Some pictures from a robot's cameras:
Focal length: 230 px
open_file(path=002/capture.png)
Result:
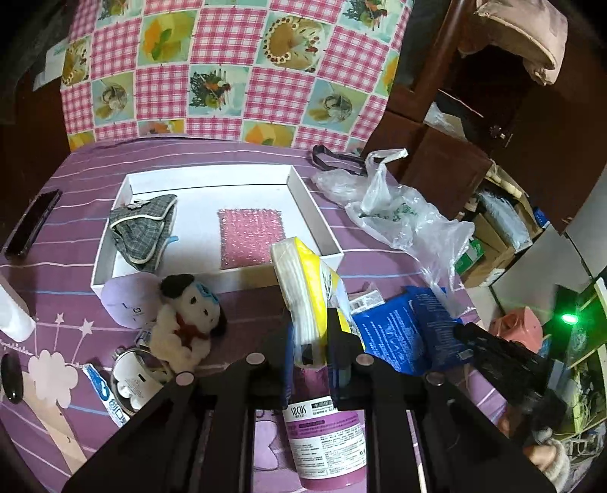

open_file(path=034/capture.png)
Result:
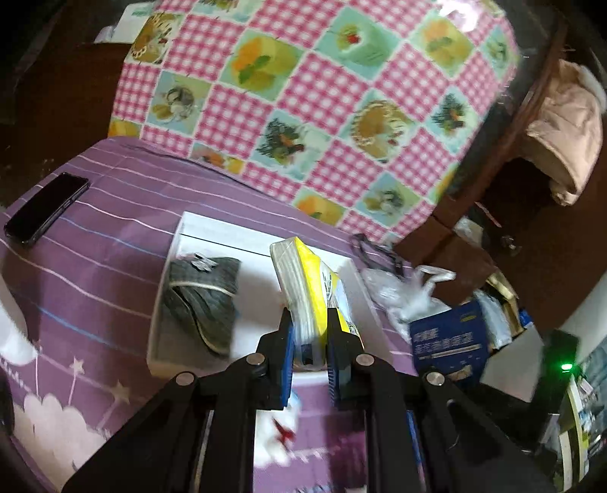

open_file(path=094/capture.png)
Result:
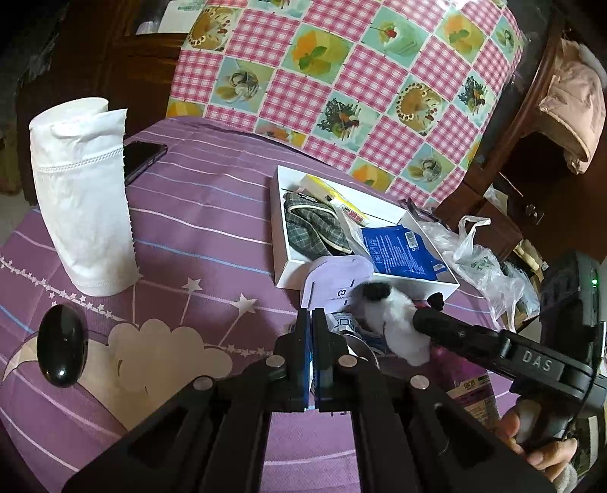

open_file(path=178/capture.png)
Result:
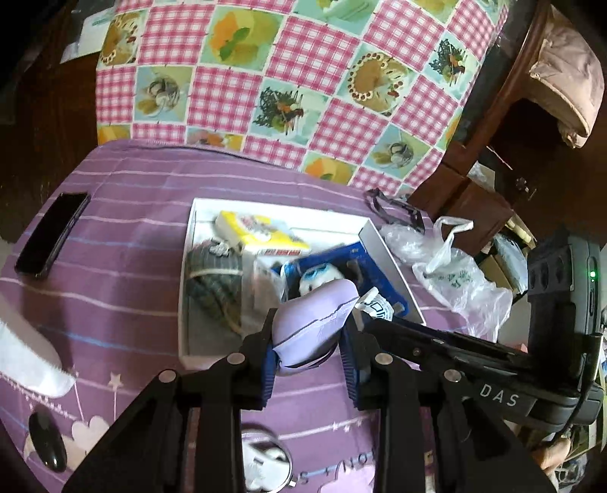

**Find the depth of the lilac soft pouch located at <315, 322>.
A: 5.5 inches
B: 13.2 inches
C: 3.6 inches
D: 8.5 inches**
C

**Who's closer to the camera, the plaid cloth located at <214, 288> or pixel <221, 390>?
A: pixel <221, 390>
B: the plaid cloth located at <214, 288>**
A

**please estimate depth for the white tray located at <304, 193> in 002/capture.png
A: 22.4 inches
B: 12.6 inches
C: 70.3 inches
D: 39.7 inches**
B

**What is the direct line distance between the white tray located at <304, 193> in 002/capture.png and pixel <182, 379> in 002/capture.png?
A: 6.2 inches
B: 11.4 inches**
B

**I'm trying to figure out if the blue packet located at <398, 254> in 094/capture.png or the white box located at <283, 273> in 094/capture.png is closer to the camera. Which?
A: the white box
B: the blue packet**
A

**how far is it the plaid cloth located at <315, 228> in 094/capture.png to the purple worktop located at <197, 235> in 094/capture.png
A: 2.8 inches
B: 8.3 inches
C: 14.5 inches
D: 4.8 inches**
D

